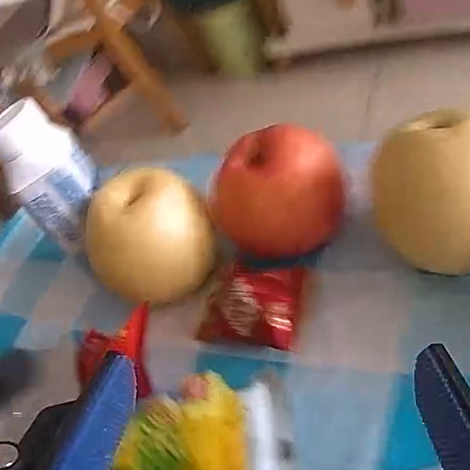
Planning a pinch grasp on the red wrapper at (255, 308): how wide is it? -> 5.0 cm or so.
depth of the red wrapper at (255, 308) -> It's 23.2 cm away.
